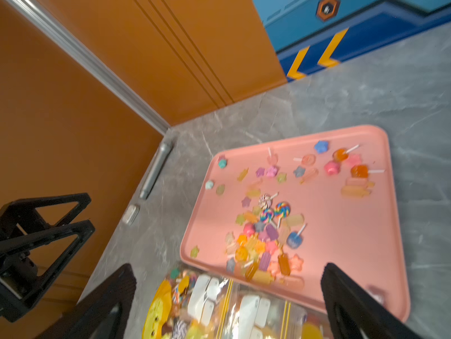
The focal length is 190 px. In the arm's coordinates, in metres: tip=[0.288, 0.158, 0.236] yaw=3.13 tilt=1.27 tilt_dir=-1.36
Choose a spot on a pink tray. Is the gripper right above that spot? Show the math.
Pink tray: pixel (351, 234)
Going straight down, the gripper lands at: (333, 318)
Error right in the picture ≈ 0.052 m
Error up in the picture ≈ 0.085 m
Picture right, in the arm's axes = (cos(yaw), sin(yaw)) = (cos(3.13), sin(3.13)) = (-1.000, 0.012)
Picture up, in the arm's axes = (-sin(yaw), cos(yaw)) = (-0.012, -1.000)
Move = error right × picture right + error up × picture up = 0.052 × (-1.000, 0.012) + 0.085 × (-0.012, -1.000) = (-0.053, -0.084) m
Goal = tip + move = (0.288, 0.158) + (-0.053, -0.084) = (0.235, 0.074) m
Distance to move = √((-0.053)² + (-0.084)²) = 0.099 m
Lined up (within 0.02 m)? 0.099 ≥ 0.02, so no
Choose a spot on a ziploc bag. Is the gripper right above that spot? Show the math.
Ziploc bag: pixel (187, 308)
Going straight down, the gripper lands at: (333, 318)
Error right in the picture ≈ -0.216 m
Error up in the picture ≈ 0.019 m
Picture right, in the arm's axes = (cos(yaw), sin(yaw)) = (cos(3.13), sin(3.13)) = (-1.000, 0.012)
Picture up, in the arm's axes = (-sin(yaw), cos(yaw)) = (-0.012, -1.000)
Move = error right × picture right + error up × picture up = -0.216 × (-1.000, 0.012) + 0.019 × (-0.012, -1.000) = (0.216, -0.022) m
Goal = tip + move = (0.288, 0.158) + (0.216, -0.022) = (0.504, 0.136) m
Distance to move = √(0.216² + (-0.022)²) = 0.217 m
Lined up (within 0.02 m)? 0.217 ≥ 0.02, so no
